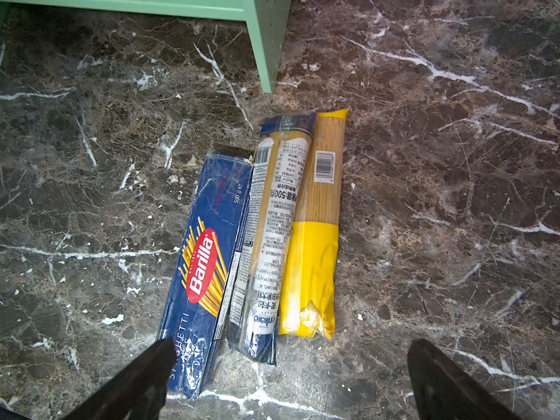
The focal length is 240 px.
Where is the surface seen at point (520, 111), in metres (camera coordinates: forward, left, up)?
(0.305, -0.323, 0.123)

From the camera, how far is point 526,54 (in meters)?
0.318

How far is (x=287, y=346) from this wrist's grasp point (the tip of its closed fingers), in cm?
22.5

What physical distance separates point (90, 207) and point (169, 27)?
290 mm

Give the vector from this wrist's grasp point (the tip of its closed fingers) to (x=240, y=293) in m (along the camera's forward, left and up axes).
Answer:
(0.181, 0.048, -0.037)

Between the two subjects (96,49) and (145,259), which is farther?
(96,49)

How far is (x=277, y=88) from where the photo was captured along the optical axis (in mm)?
354

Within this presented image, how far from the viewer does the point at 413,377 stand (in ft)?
0.266

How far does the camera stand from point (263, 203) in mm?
276

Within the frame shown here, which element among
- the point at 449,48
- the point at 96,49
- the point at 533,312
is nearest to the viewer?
the point at 533,312

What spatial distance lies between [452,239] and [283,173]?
227 millimetres

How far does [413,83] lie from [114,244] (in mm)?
473

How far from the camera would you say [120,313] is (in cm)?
32.4

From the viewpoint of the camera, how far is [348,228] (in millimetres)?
307

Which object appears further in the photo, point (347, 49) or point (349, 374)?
point (347, 49)

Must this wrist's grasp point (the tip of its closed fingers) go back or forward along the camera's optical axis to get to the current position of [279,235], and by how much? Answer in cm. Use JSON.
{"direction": "forward", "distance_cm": 17.1}

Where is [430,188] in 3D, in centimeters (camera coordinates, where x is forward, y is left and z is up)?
(30.3, -19.8, 2.7)

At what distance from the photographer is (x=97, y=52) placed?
404 mm

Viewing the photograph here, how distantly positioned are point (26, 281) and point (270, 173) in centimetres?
38.1

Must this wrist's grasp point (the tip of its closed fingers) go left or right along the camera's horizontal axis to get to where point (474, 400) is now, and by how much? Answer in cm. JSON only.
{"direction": "right", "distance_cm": 4.6}

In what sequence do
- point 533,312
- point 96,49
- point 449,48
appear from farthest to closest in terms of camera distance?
1. point 96,49
2. point 449,48
3. point 533,312

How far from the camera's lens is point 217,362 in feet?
0.977

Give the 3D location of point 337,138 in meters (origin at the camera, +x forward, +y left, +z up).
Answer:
(0.299, -0.074, 0.084)

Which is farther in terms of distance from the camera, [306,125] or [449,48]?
[449,48]

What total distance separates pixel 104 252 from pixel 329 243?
312 millimetres

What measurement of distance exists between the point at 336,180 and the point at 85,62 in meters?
0.442

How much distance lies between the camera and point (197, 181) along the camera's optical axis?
343 mm
